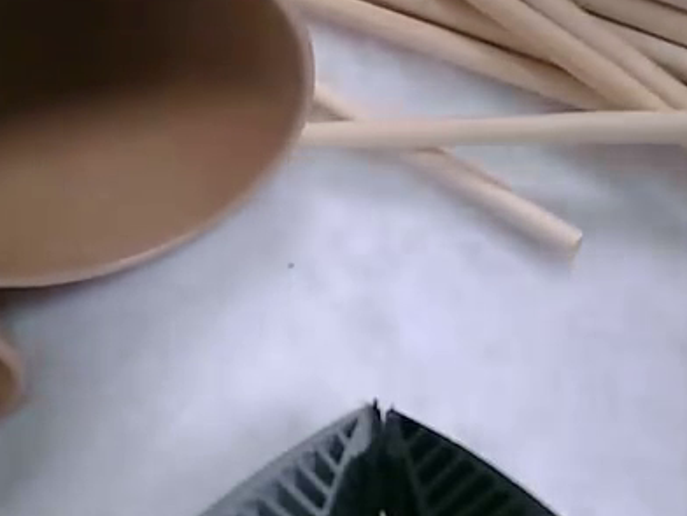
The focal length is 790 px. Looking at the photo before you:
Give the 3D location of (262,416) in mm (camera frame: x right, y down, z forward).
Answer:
(-16, 31, 158)

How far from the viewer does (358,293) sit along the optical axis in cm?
15.6

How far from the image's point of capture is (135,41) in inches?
6.40

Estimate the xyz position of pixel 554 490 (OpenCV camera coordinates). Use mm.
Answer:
(38, 41, 137)

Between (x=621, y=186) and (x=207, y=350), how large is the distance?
0.288 ft

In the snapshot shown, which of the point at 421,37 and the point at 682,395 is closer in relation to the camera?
the point at 682,395

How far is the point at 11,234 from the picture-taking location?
14.8 cm

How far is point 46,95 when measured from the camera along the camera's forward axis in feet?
0.536

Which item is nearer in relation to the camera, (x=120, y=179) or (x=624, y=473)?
(x=624, y=473)

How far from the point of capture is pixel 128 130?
16.4 cm

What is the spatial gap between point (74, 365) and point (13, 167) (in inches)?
1.73

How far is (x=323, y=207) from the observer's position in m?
0.162

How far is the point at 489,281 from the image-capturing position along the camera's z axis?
0.148 meters

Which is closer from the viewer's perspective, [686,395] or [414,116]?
[686,395]

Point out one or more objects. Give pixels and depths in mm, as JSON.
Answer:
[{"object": "chopsticks", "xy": [656, 4], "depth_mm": 148}]

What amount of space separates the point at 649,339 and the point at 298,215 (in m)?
0.073

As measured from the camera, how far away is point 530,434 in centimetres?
14.0

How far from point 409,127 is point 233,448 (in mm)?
72
